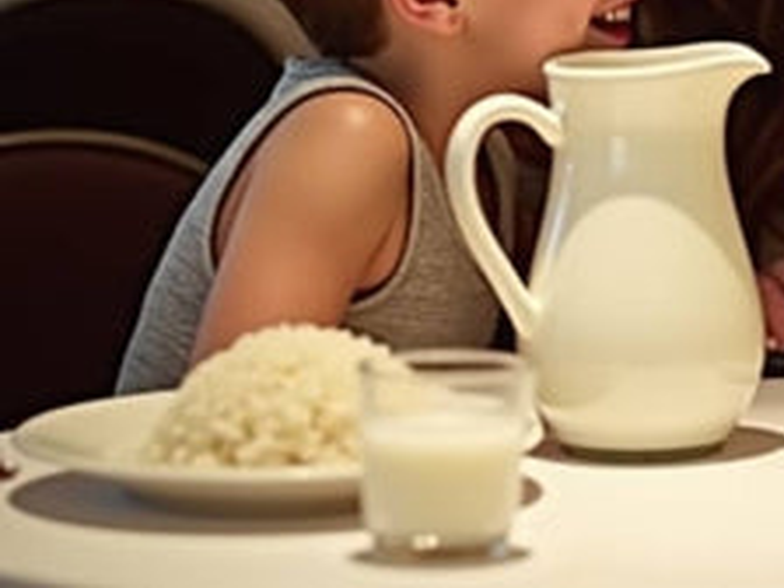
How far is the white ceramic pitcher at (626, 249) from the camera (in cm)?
192.0
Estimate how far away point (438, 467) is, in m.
1.676
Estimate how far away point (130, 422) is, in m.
1.757
